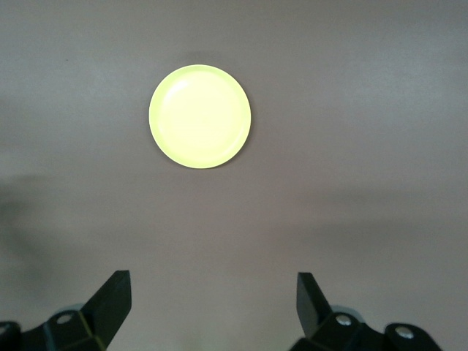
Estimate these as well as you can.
**Question:** Grasp planning: width of the yellow plate?
**Answer:** 18.3 centimetres

**Question:** How far is the yellow plate from where the picture was taken?
**Answer:** 51.7 centimetres

